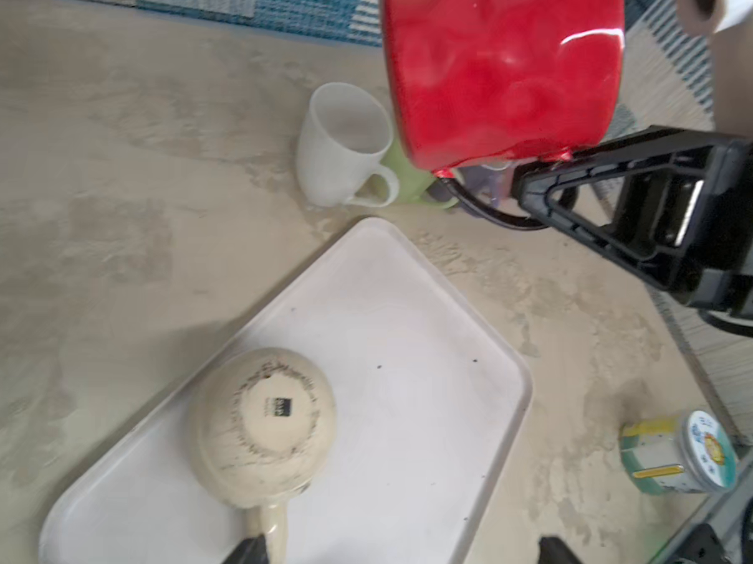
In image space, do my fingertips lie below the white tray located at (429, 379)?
yes
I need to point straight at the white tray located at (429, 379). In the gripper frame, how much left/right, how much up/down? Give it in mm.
right 31 mm and down 192 mm
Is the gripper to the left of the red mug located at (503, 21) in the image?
yes
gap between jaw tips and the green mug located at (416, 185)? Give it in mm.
404 mm
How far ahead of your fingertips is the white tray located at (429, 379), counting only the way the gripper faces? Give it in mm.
281 mm
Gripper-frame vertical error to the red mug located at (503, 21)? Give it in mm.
up 98 mm
